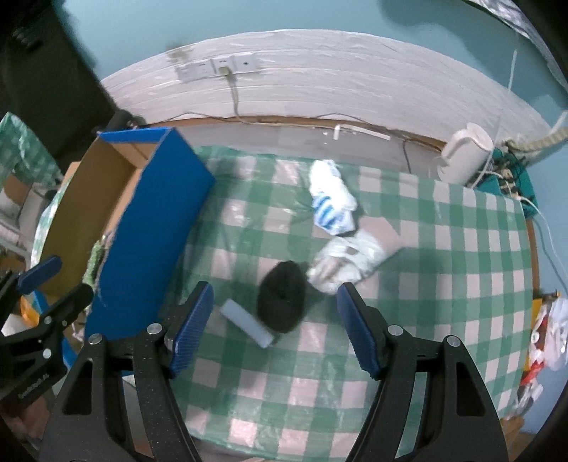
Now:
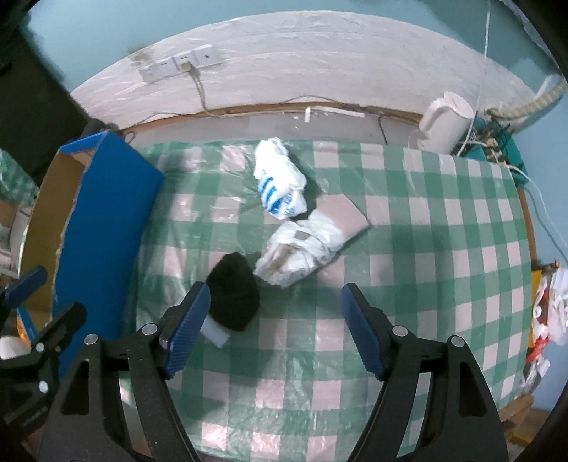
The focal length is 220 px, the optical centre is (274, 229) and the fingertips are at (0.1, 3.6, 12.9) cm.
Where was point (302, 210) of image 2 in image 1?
[351, 229]
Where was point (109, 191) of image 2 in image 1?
[166, 188]
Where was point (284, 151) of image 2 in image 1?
[337, 173]
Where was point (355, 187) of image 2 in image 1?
[393, 211]
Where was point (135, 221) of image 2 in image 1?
[183, 221]
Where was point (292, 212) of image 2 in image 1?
[343, 229]
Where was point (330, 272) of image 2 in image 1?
[367, 285]
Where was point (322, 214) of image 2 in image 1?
[368, 234]
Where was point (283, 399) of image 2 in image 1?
[315, 398]
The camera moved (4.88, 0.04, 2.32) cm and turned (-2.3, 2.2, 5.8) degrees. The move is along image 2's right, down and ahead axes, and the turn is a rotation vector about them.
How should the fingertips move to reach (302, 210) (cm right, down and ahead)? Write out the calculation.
Match in image 1: (351, 229)
Lens distortion: too large to triangulate
Depth by eye ≈ 22.0 cm
Right of the camera = (x - centre x) * depth / focal length = (302 - 274) * 22.0 / 220 = 2.8 cm
Down from the camera = (y - centre y) * depth / focal length = (210 - 229) * 22.0 / 220 = -1.9 cm
Offset = (right, down, depth) - fingertips = (2.8, -1.9, 22.0) - (0.1, 3.6, 12.9) = (2.7, -5.5, 9.1) cm
Would the fingertips close on that exact spot? no
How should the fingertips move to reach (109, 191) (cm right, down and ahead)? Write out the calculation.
Match in image 1: (166, 188)
Lens distortion: too large to triangulate
Depth by eye ≈ 18.4 cm
Right of the camera ≈ -17.8 cm
Down from the camera ≈ -4.1 cm
Offset = (right, down, depth) - fingertips = (-17.8, -4.1, 18.4) - (0.1, 3.6, 12.9) = (-17.9, -7.7, 5.5) cm
Would the fingertips close on that exact spot? no
